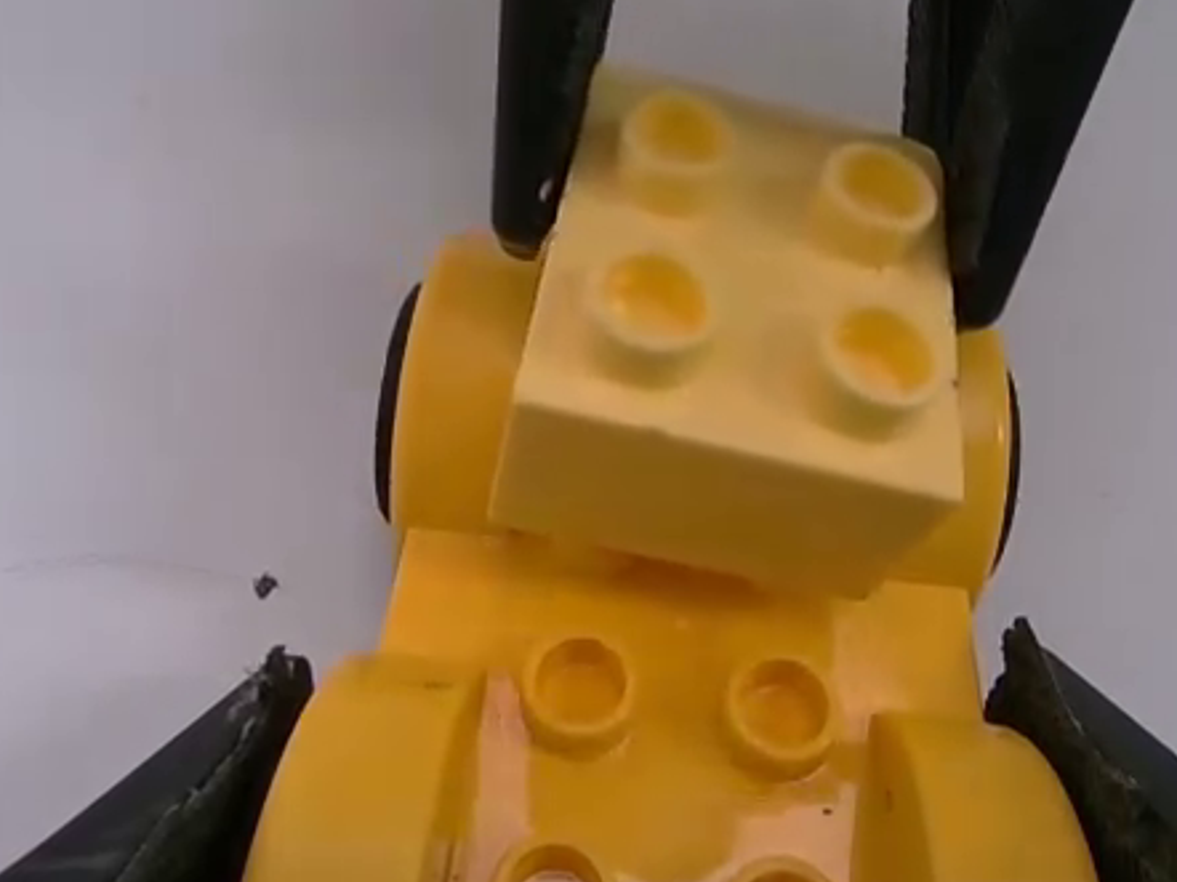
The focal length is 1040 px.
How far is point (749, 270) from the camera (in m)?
0.083
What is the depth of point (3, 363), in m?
0.121
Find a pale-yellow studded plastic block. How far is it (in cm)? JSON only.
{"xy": [733, 398], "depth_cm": 7.7}
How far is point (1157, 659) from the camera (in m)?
0.118
